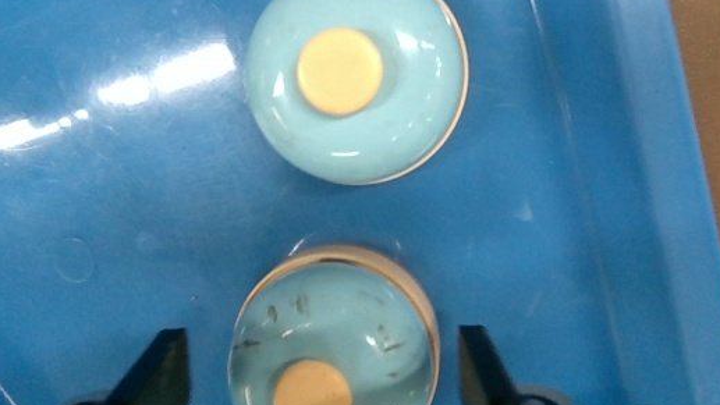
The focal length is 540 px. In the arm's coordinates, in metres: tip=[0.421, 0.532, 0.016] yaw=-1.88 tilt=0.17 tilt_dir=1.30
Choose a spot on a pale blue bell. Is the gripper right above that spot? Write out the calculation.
Pale blue bell: pixel (334, 361)
Where the gripper would land: (322, 343)
Error right in the picture ~ 0.009 m
Error up in the picture ~ 0.008 m (measured parallel to the ground, though from here the point appears below the landing spot)
Picture right, in the arm's axes = (cos(yaw), sin(yaw)) = (cos(-1.88), sin(-1.88)) = (-0.304, -0.953)
Picture up, in the arm's axes = (-sin(yaw), cos(yaw)) = (0.953, -0.304)
Move = error right * picture right + error up * picture up = 0.009 * (-0.304, -0.953) + 0.008 * (0.953, -0.304) = (0.005, -0.011) m
New position = tip + move = (0.421, 0.532) + (0.005, -0.011) = (0.426, 0.521) m
Distance to move = sqrt(0.005**2 + (-0.011)**2) = 0.012 m
Lined up (within 0.02 m)? 0.012 < 0.02, so yes
